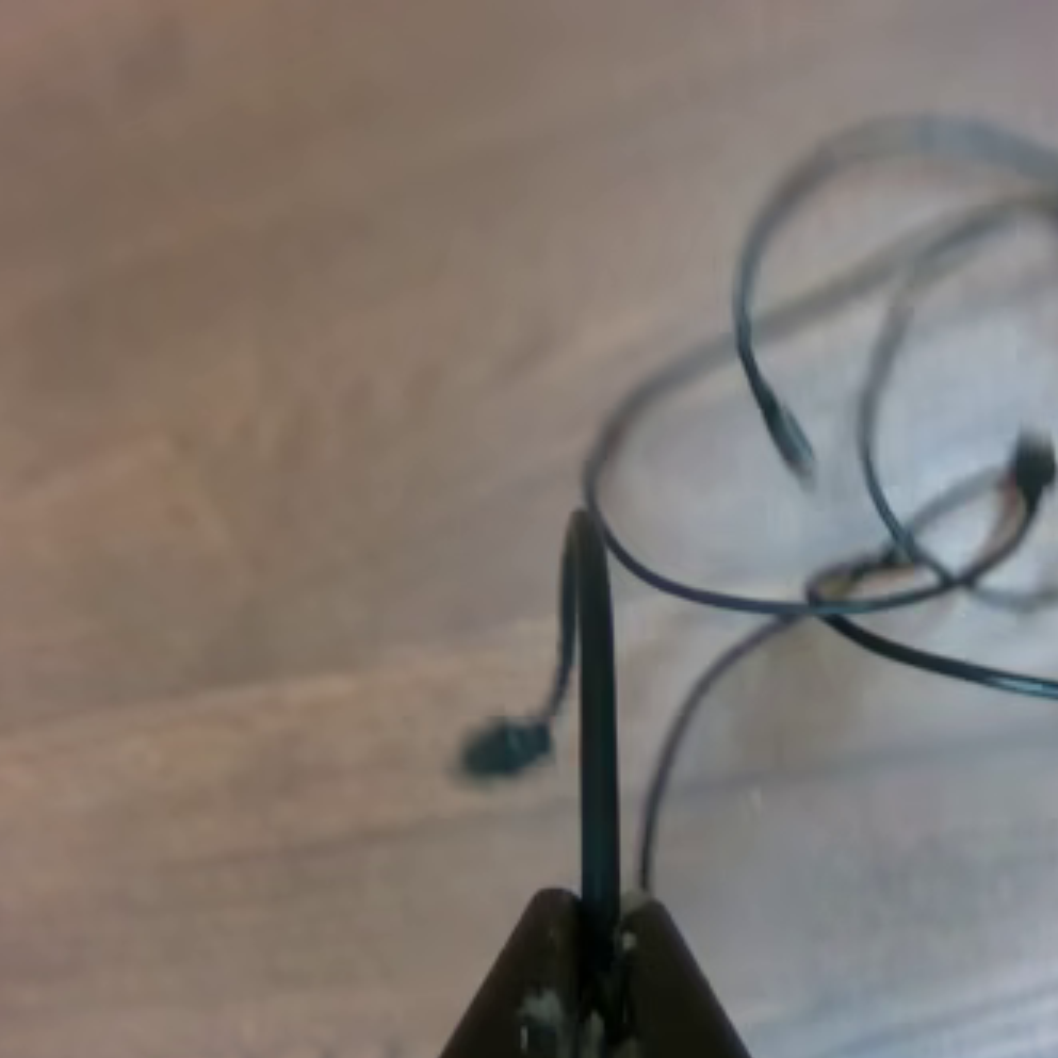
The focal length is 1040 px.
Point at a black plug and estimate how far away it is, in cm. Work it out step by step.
Position in the image: (513, 746)
Opposite edges: (465, 747), (548, 747)
Span in pixels = 548 − 465 = 83 px
True span ≈ 3.6 cm
Depth = focal length × true span / span in pixels = 1040 × 3.6 / 83 = 45.1 cm
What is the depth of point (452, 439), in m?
0.45
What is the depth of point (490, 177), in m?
0.45
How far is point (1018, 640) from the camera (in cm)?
39.5
